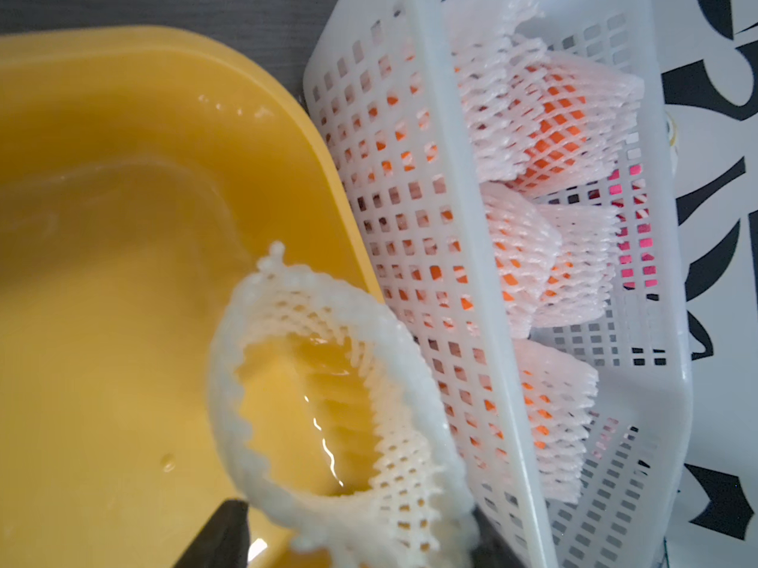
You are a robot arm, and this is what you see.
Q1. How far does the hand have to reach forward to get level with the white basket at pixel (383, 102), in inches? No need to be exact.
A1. 4 in

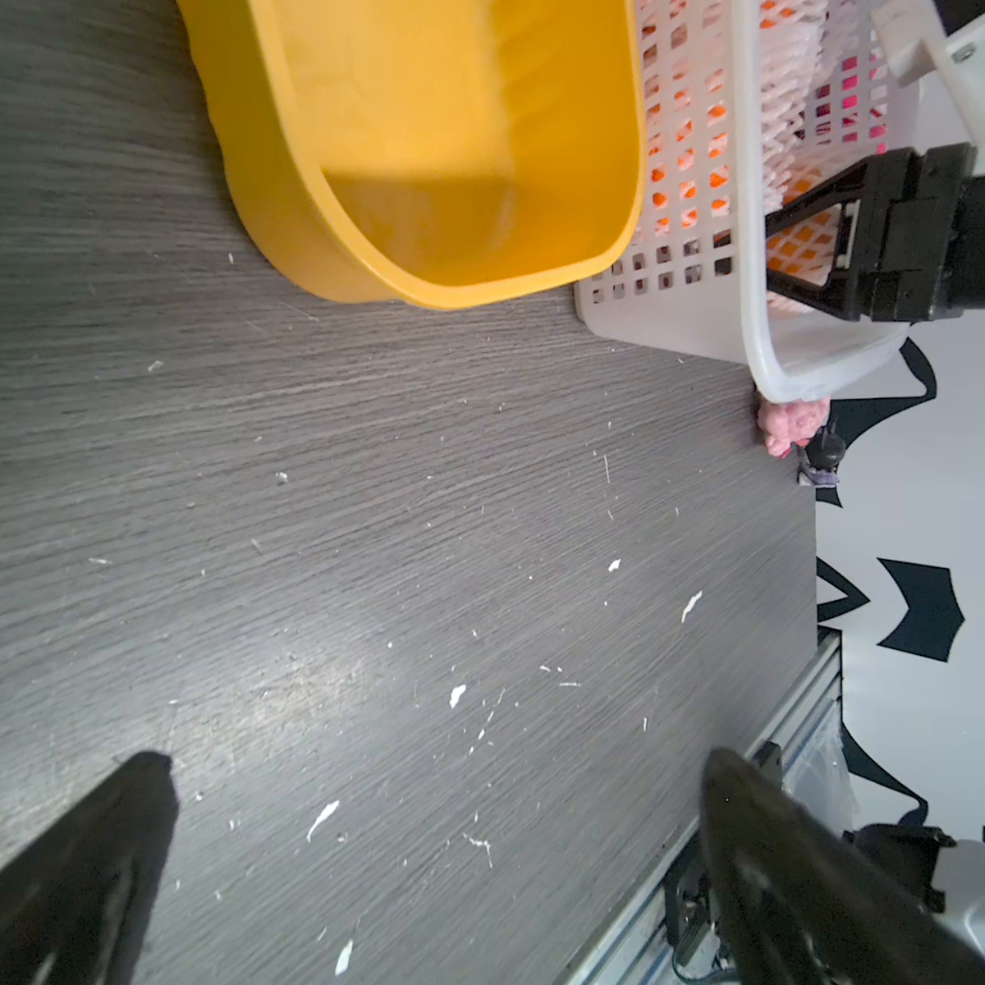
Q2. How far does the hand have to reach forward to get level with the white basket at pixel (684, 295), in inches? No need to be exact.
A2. 7 in

